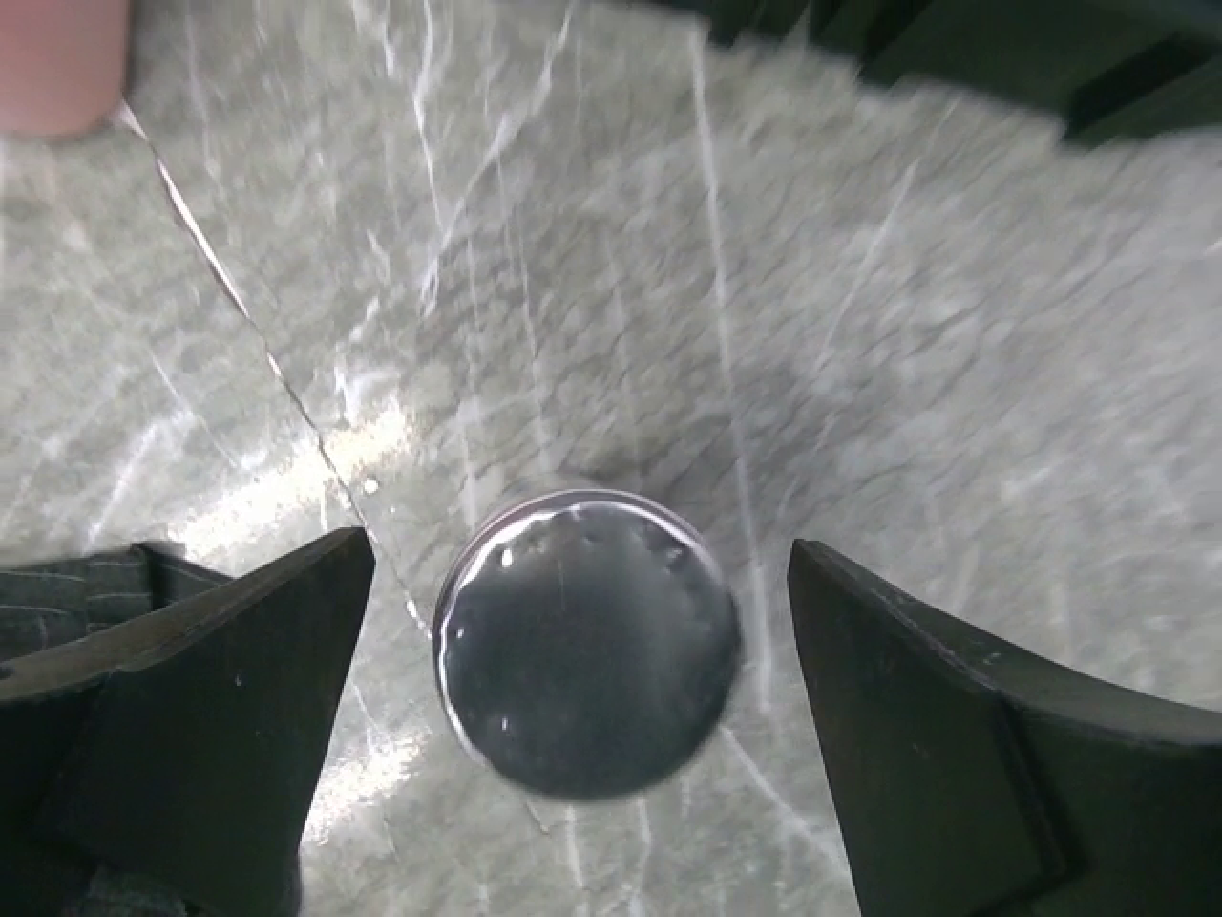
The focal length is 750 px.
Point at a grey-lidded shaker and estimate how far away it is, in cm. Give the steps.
Pixel: (587, 635)
Edge pixels: (515, 782), (655, 502)
Apparent size = √((655 − 515)² + (782 − 502)²) = 313 px
Physical size ≈ 5.6 cm
Depth = focal length × physical size ÷ apparent size = 750 × 5.6 ÷ 313 = 13.4 cm
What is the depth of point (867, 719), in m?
0.104
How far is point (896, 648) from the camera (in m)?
0.094
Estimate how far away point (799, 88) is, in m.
0.290
